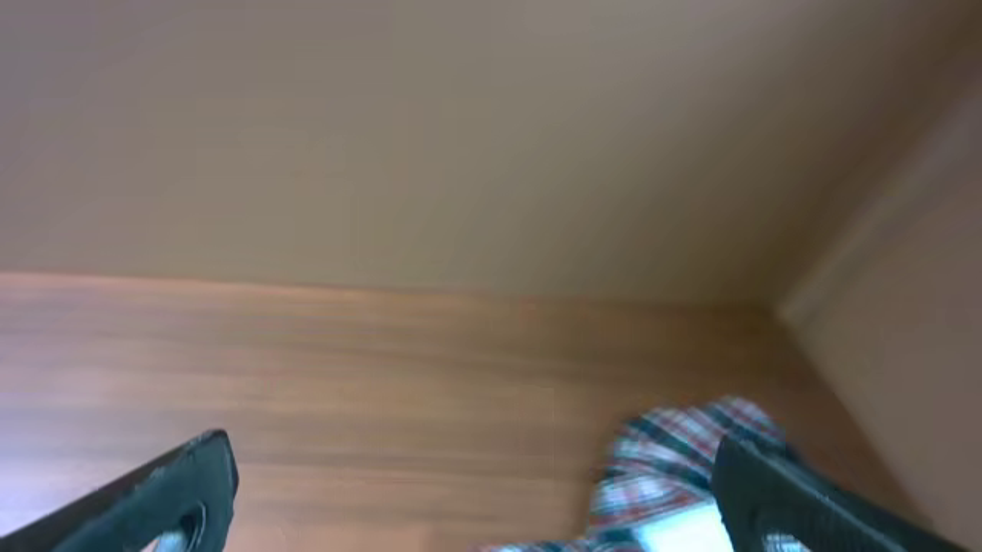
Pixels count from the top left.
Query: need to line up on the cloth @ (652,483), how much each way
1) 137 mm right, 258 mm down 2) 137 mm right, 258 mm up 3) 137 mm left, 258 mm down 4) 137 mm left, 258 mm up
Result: 1
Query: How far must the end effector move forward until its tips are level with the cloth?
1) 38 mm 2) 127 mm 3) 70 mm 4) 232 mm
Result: 4
